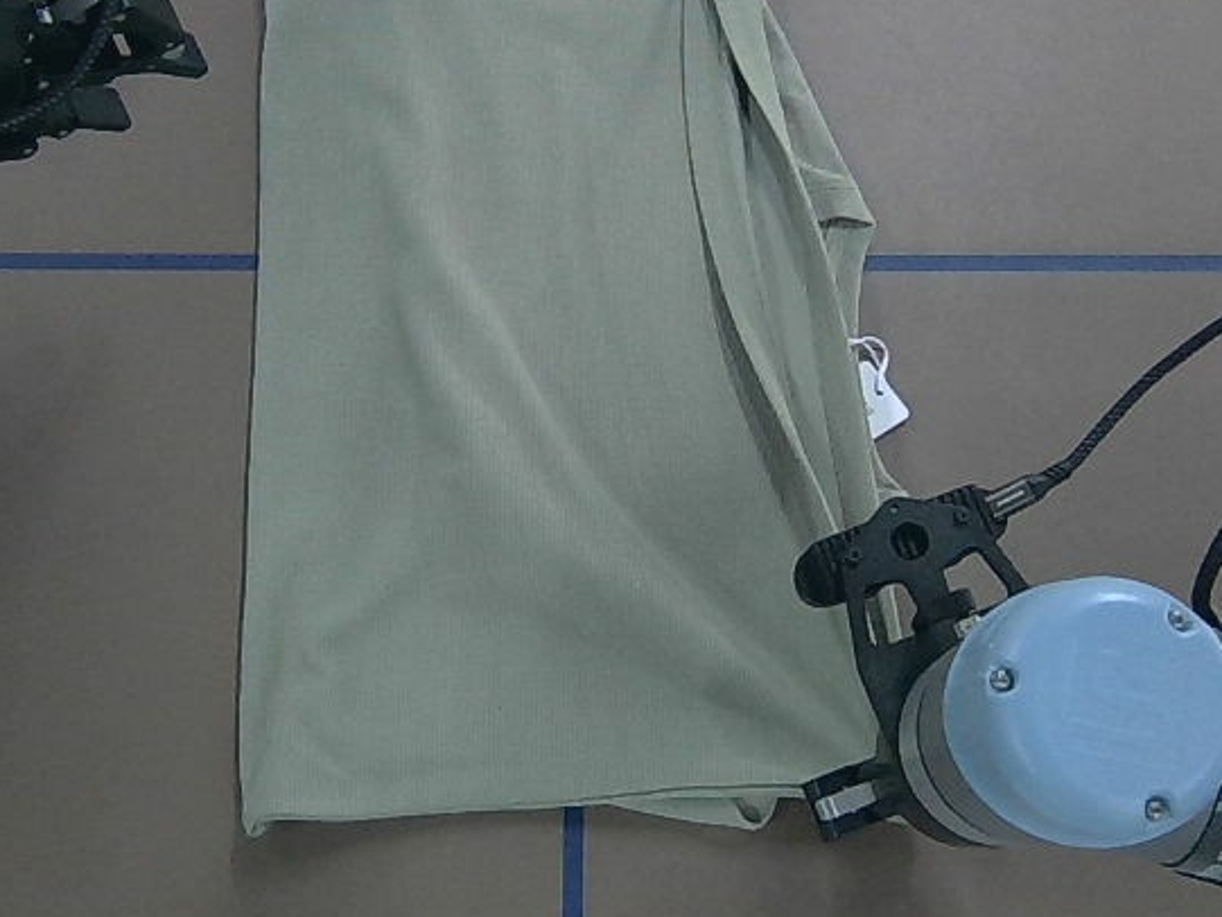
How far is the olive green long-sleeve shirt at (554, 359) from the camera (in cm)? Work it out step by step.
Actual span ≈ 33.6 cm
Edges: (247, 359), (861, 359)
Span in the image = 861 − 247 = 614 px
Focal length ≈ 1580 px
Depth = focal length × actual span / span in the image = 1580 × 33.6 / 614 = 86.5 cm
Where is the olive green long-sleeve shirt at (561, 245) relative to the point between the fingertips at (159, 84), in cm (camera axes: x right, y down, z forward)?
19.3, 6.3, 11.6
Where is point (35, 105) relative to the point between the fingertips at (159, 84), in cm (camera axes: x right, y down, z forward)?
-1.6, 3.7, -12.3
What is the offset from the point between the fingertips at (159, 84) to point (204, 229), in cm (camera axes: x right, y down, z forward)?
-1.1, 5.3, 12.8
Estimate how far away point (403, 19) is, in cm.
92.4
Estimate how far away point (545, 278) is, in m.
0.88
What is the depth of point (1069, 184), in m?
0.93
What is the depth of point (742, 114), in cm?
92.5
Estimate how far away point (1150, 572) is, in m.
0.84
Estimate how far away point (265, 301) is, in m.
0.88
